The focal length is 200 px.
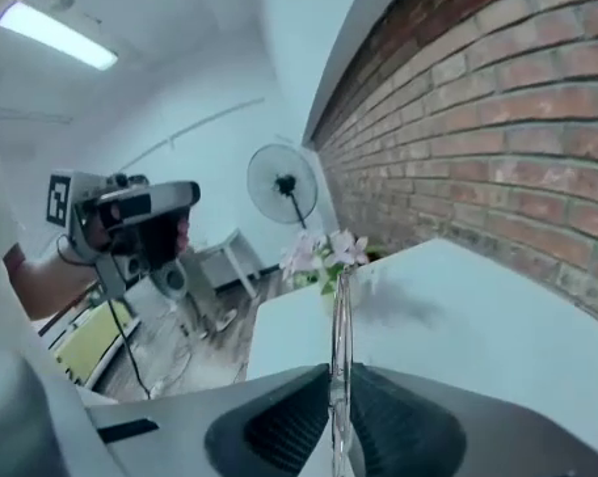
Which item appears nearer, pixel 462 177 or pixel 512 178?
pixel 512 178

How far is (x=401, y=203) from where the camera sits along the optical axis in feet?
2.29

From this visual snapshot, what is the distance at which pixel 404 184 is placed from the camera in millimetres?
634

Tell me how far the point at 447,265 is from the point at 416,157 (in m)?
0.34

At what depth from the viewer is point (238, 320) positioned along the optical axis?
1825 mm

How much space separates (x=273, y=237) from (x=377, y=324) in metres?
2.14

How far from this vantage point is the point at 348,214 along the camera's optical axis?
1666 mm

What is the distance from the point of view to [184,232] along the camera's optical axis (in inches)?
9.05

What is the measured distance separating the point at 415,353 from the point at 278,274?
2.21 metres

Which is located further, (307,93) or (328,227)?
(328,227)

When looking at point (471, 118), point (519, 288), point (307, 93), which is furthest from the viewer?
point (307, 93)

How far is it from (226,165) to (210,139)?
34.7cm

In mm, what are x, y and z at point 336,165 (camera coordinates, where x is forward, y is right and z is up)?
(1492, 273, 569)

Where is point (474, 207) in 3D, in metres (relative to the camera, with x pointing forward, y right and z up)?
(0.346, 0.395, 0.085)

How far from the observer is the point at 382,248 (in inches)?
42.76

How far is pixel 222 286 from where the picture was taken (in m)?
2.58

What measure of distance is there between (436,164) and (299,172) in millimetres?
1621

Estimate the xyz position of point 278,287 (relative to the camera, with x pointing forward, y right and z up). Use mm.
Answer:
(2087, -225, -517)

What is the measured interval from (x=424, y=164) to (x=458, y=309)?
1.402 feet

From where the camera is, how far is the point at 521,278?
0.759ft

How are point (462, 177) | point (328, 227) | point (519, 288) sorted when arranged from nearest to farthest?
point (519, 288)
point (462, 177)
point (328, 227)

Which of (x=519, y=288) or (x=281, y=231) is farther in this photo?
(x=281, y=231)

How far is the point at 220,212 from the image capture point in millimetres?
2327
